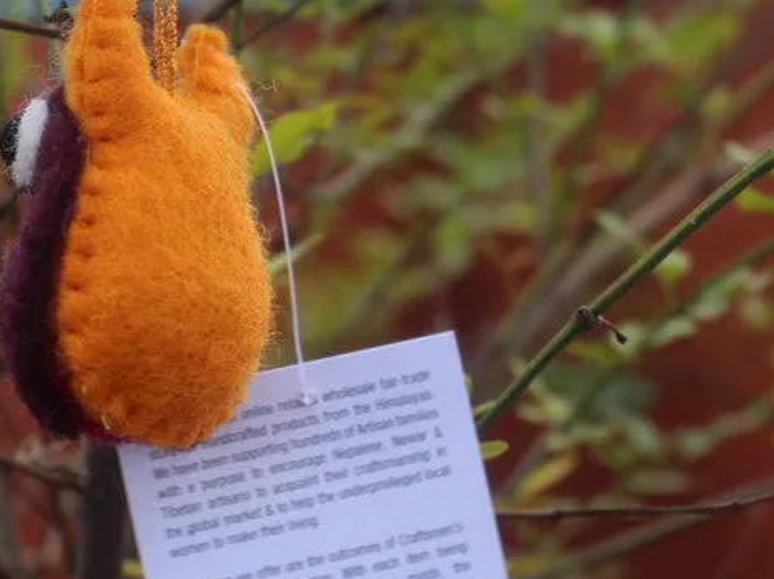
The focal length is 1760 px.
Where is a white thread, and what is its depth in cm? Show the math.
Pixel: (287, 253)
Endpoints: (250, 90), (310, 403)
Apparent span = √((310 - 250)² + (403 - 90)²) = 319 px
Real span ≈ 5.8 cm
Distance = focal length · real span / apparent span = 1760 · 5.8 / 319 = 32.0 cm
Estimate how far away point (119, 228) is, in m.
0.290
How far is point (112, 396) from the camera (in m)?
0.290
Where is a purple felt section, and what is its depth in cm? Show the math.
Pixel: (42, 280)
Endpoints: (39, 423), (52, 90)
Apparent span = √((52 - 39)² + (423 - 90)²) = 333 px
Real span ≈ 5.5 cm
Distance = focal length · real span / apparent span = 1760 · 5.5 / 333 = 29.1 cm
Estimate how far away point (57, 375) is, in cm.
29.0
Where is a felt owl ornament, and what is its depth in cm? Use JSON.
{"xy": [135, 238], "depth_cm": 29.1}
